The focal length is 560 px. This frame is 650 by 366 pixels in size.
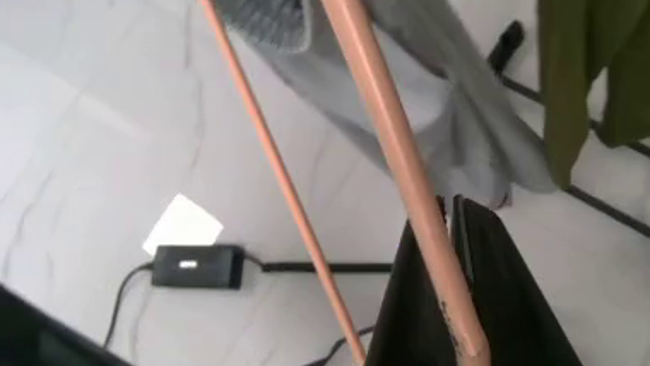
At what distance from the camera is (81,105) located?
157.1 centimetres

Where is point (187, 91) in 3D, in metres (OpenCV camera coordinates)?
(-0.342, -0.229, 1.492)

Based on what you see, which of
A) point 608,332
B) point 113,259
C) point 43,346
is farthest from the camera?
point 113,259

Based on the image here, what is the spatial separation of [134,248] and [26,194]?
1.184ft

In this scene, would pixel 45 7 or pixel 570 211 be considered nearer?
pixel 570 211

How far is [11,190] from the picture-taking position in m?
1.542

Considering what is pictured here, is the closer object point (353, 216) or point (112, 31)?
point (353, 216)

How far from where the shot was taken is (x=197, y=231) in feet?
4.419

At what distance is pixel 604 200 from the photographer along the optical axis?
3.492 feet

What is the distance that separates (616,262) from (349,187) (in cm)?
59.0

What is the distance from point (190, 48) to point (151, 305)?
672 mm

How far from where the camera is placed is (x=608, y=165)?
1.081 meters

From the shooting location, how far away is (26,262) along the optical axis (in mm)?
1457

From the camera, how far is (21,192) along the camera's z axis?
1.531m

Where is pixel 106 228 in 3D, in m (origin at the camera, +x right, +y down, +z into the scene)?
(-0.522, 0.113, 1.421)

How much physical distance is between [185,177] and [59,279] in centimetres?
39.2

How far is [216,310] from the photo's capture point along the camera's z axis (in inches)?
49.84

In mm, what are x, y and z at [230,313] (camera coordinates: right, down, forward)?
(-208, 291, 1254)

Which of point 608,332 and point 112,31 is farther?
point 112,31

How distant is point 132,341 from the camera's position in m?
1.304

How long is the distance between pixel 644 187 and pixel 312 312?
0.736 metres

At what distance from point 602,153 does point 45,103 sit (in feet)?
4.643

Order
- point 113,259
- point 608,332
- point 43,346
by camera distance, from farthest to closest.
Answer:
1. point 113,259
2. point 608,332
3. point 43,346
